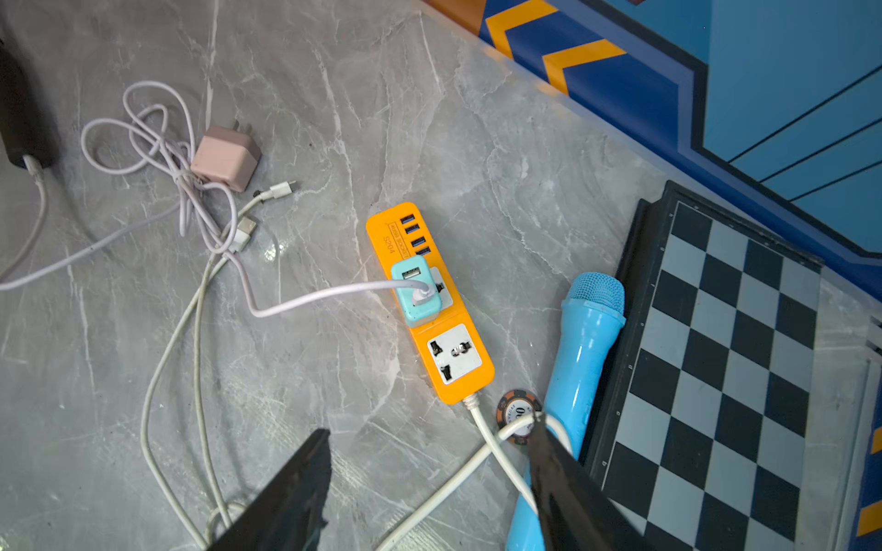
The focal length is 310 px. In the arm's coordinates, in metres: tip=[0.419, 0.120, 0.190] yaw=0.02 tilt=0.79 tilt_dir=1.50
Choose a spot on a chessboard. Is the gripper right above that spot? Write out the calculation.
Chessboard: at (725, 343)
Where the gripper would land: (412, 402)
Gap right in the image ≈ 0.260 m
Gap up in the image ≈ 0.047 m
Image right, in the arm's axes = (cos(yaw), sin(yaw)) = (cos(0.02), sin(0.02)) = (1.000, 0.020)
Image up, in the arm's axes = (-sin(yaw), cos(yaw)) = (-0.020, 1.000)
Move = gap right × image right + gap up × image up = 0.260 × (1.000, 0.020) + 0.047 × (-0.020, 1.000) = (0.259, 0.052) m
Goal = tip + move = (0.419, 0.120) + (0.259, 0.052) = (0.678, 0.172) m
Distance to move = √(0.259² + 0.052²) = 0.264 m
Lined up (within 0.02 m)? 0.264 ≥ 0.02, so no
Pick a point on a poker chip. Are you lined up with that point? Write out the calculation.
Poker chip: at (513, 408)
Where the gripper would land: (412, 402)
Gap right in the image ≈ 0.085 m
Gap up in the image ≈ -0.004 m
Image right, in the arm's axes = (cos(yaw), sin(yaw)) = (cos(0.02), sin(0.02)) = (1.000, 0.020)
Image up, in the arm's axes = (-sin(yaw), cos(yaw)) = (-0.020, 1.000)
Move = gap right × image right + gap up × image up = 0.085 × (1.000, 0.020) + (-0.004) × (-0.020, 1.000) = (0.085, -0.002) m
Goal = tip + move = (0.419, 0.120) + (0.085, -0.002) = (0.504, 0.118) m
Distance to move = √(0.085² + (-0.002)²) = 0.085 m
Lined up (within 0.02 m)? 0.085 ≥ 0.02, so no
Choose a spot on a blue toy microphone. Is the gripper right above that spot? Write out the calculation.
Blue toy microphone: at (584, 352)
Where the gripper would land: (412, 402)
Gap right in the image ≈ 0.135 m
Gap up in the image ≈ 0.038 m
Image right, in the arm's axes = (cos(yaw), sin(yaw)) = (cos(0.02), sin(0.02)) = (1.000, 0.020)
Image up, in the arm's axes = (-sin(yaw), cos(yaw)) = (-0.020, 1.000)
Move = gap right × image right + gap up × image up = 0.135 × (1.000, 0.020) + 0.038 × (-0.020, 1.000) = (0.134, 0.041) m
Goal = tip + move = (0.419, 0.120) + (0.134, 0.041) = (0.553, 0.161) m
Distance to move = √(0.134² + 0.041²) = 0.140 m
Lined up (within 0.02 m)? 0.140 ≥ 0.02, so no
